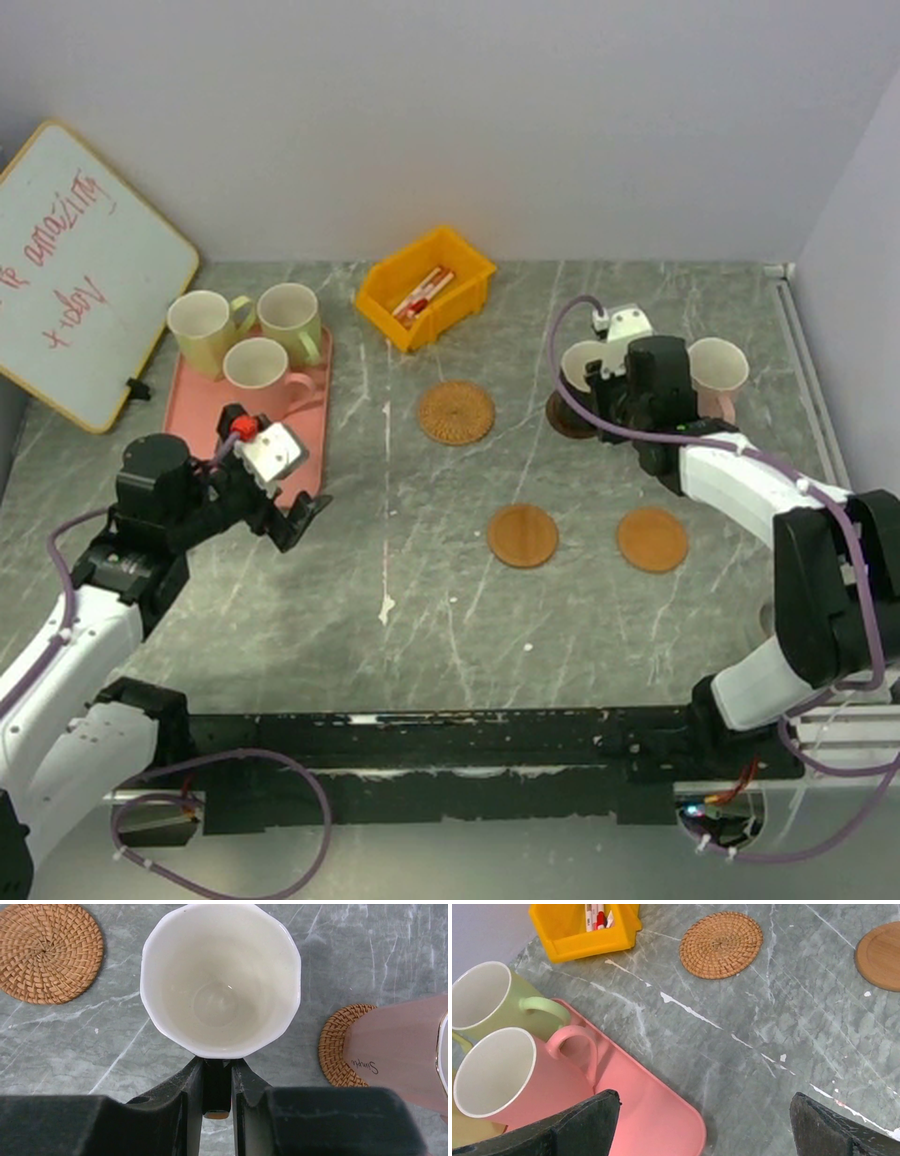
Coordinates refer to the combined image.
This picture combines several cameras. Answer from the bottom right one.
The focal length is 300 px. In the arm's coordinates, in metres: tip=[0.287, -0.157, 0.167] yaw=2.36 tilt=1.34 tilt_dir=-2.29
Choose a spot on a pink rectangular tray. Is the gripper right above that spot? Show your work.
Pink rectangular tray: at (651, 1135)
Where the gripper would land: (748, 1147)
Gap right in the picture ≈ -0.099 m
Gap up in the picture ≈ 0.013 m
Picture right, in the arm's axes = (cos(yaw), sin(yaw)) = (cos(2.36), sin(2.36)) = (-0.710, 0.704)
Picture up, in the arm's axes = (-sin(yaw), cos(yaw)) = (-0.704, -0.710)
Move = gap right · picture right + gap up · picture up = -0.099 · (-0.710, 0.704) + 0.013 · (-0.704, -0.710) = (0.061, -0.079) m
New position = tip + move = (0.287, -0.157) + (0.061, -0.079) = (0.348, -0.236) m
Distance to move = √(0.061² + (-0.079)²) = 0.100 m
Lined up (within 0.02 m)? 0.100 ≥ 0.02, so no
